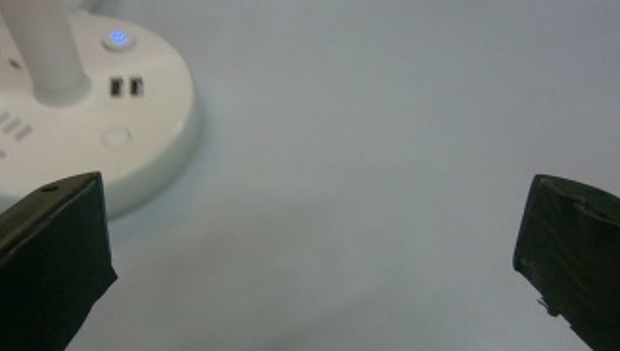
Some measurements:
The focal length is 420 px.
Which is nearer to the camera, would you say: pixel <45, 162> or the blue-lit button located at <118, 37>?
pixel <45, 162>
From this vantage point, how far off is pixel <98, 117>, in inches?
6.7 in
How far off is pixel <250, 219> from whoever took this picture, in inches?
7.6 in
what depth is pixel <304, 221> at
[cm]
19.8 cm
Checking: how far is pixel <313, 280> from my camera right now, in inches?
7.2 in
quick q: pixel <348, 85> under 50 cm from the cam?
yes
